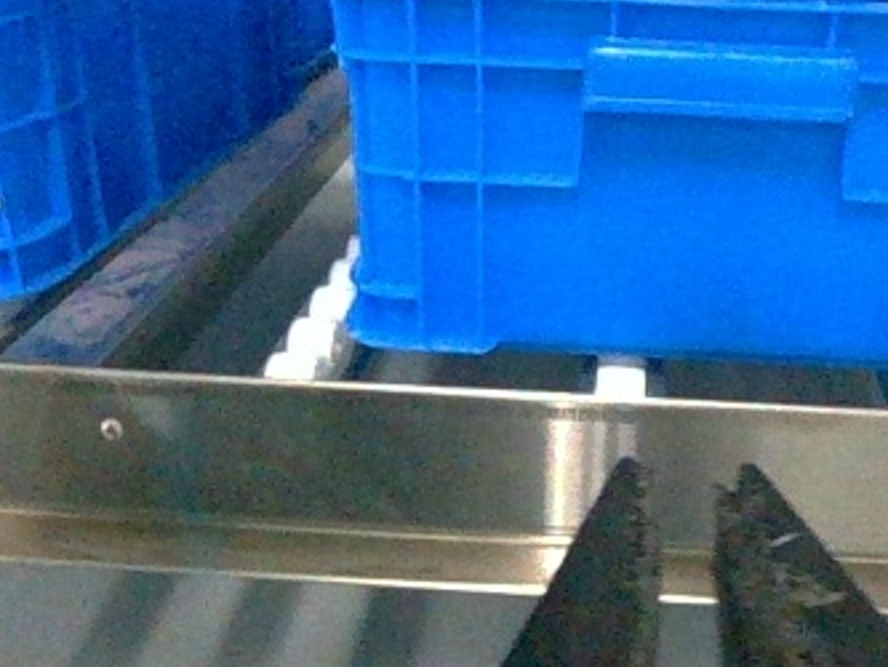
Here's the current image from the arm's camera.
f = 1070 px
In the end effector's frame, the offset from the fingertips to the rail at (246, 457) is 14.9 centimeters left, 21.4 centimeters down and 25.3 centimeters forward.
